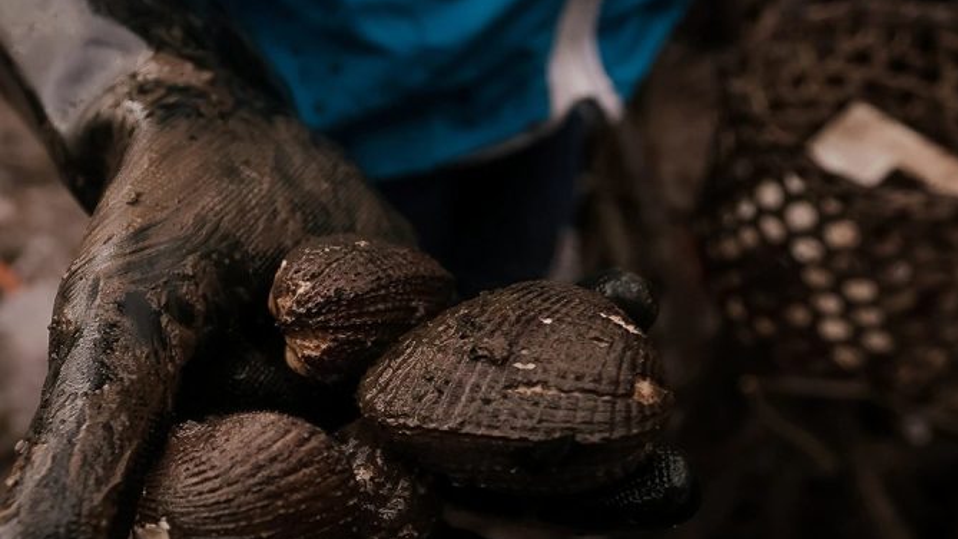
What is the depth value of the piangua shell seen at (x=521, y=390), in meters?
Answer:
0.334 meters
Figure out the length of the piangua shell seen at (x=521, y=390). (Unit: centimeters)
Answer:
6.9 centimeters
